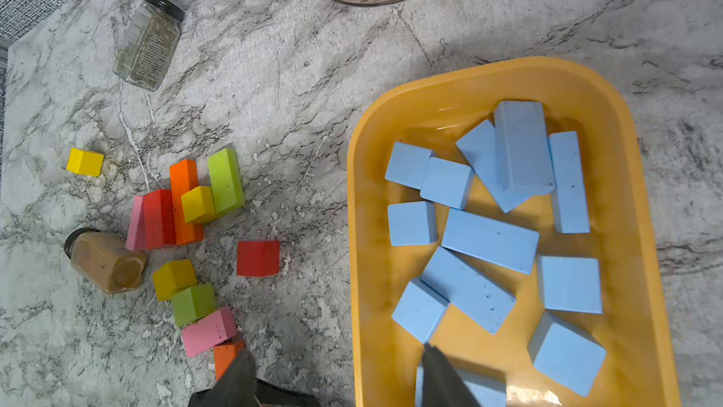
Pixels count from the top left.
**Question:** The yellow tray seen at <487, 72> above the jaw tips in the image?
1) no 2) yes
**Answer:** 2) yes

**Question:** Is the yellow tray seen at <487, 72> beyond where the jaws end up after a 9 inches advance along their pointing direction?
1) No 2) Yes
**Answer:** 1) No

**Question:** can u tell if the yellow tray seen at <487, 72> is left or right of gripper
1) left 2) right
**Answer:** 2) right

